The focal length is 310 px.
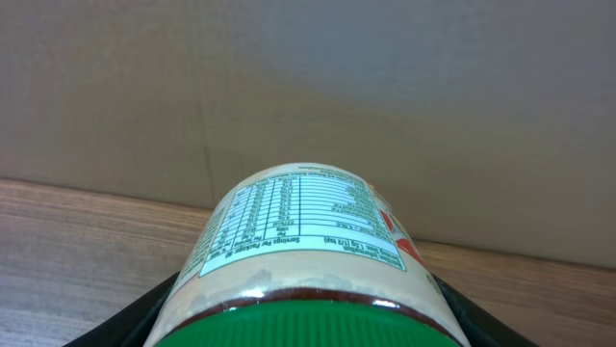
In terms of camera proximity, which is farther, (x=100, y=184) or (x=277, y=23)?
(x=100, y=184)

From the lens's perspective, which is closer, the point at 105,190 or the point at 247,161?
the point at 247,161

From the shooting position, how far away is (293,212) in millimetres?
74

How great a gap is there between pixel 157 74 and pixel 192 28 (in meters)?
0.039

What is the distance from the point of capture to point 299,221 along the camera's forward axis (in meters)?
0.071

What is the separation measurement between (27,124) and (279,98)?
0.187 m

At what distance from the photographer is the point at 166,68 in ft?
0.580

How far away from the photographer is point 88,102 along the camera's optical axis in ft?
0.656

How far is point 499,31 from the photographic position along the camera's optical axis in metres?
0.143

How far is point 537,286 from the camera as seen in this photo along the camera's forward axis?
24.3cm

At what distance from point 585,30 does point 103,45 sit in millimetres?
239

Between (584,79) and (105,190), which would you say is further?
(105,190)

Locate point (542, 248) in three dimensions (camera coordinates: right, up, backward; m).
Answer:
(0.195, -0.062, -0.253)

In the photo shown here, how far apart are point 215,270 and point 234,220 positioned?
17mm

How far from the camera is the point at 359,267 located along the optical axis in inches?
2.39

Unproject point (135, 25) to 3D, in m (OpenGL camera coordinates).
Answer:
(-0.088, 0.076, -0.160)

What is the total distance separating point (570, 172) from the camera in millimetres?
196
